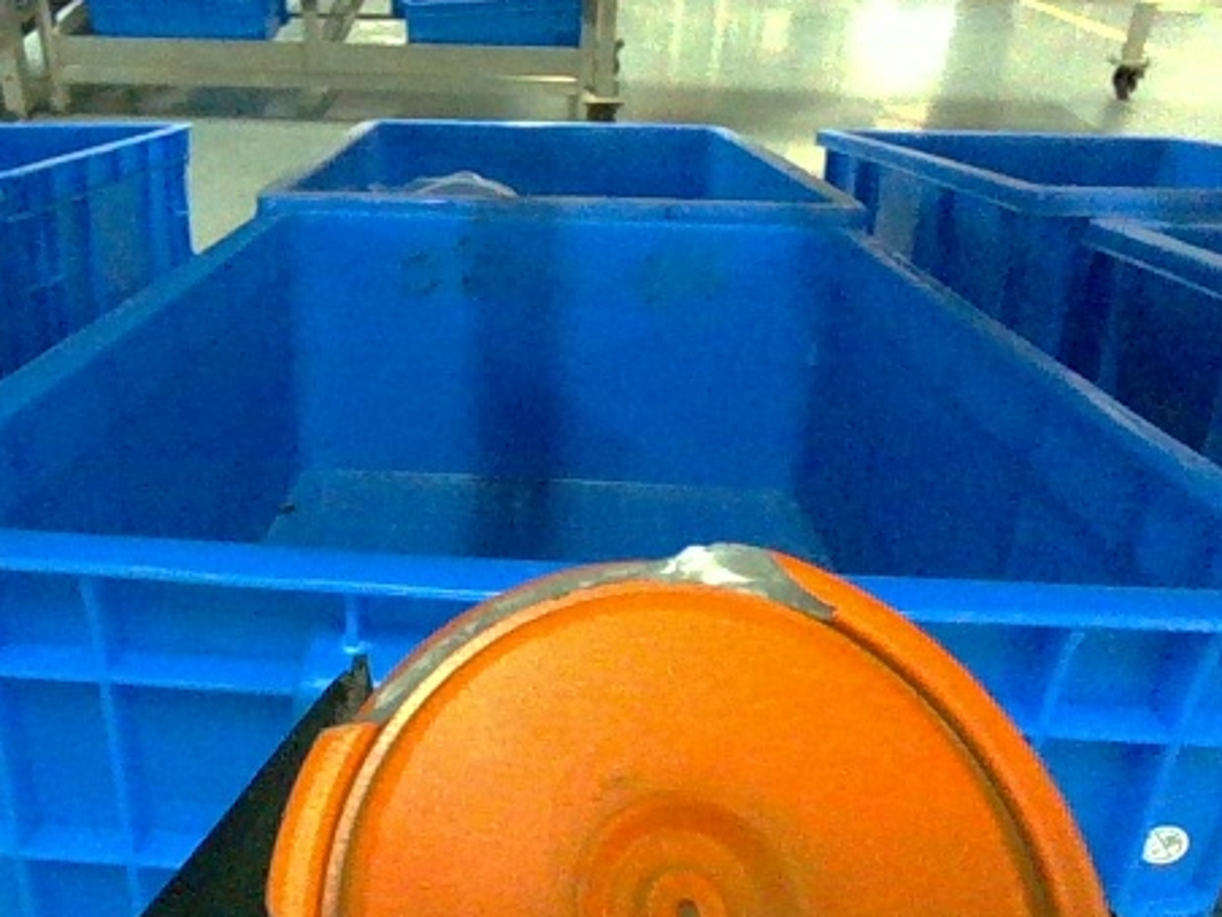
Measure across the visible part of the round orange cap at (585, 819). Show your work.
True size ≈ 4.6 cm
Opposite edges: (287, 819), (1069, 819)
Apparent size = 1069 − 287 = 782 px
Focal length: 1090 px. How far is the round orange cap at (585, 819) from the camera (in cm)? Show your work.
Distance from the camera = focal length × true size ÷ apparent size = 1090 × 4.6 ÷ 782 = 6.4 cm
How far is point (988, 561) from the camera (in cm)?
36.9
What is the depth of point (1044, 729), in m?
0.213
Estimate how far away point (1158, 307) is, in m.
0.555
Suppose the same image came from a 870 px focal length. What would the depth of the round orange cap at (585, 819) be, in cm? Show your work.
Distance from the camera = focal length × true size ÷ apparent size = 870 × 4.6 ÷ 782 = 5.1 cm
